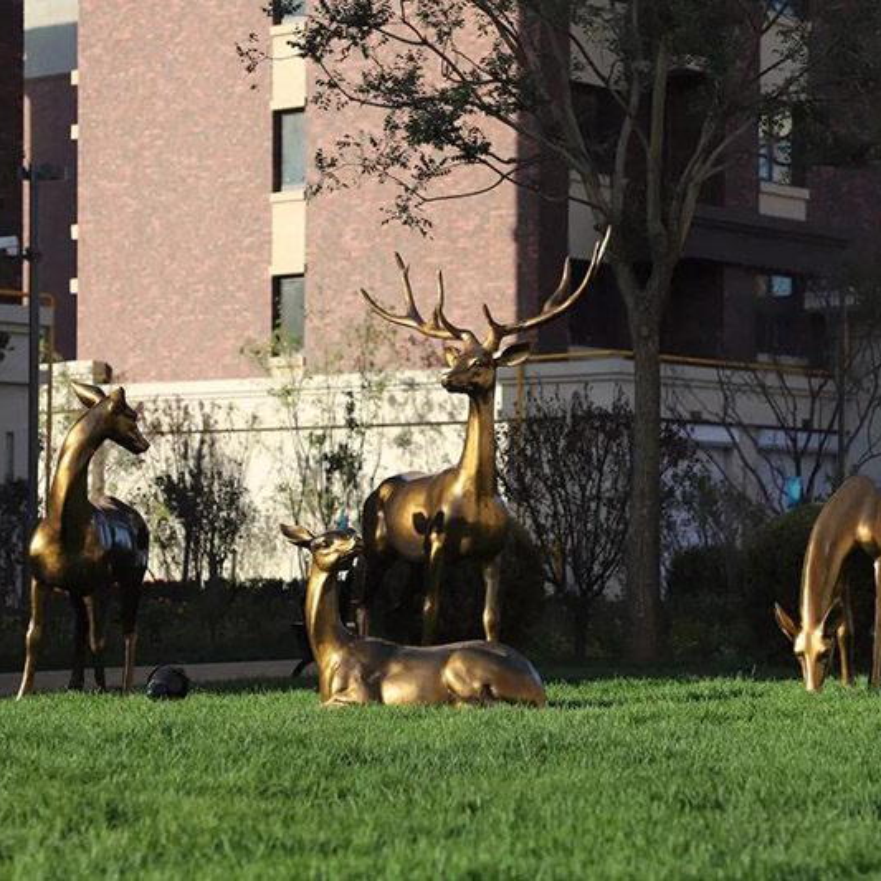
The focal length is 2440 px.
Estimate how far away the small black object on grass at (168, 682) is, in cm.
1662.5
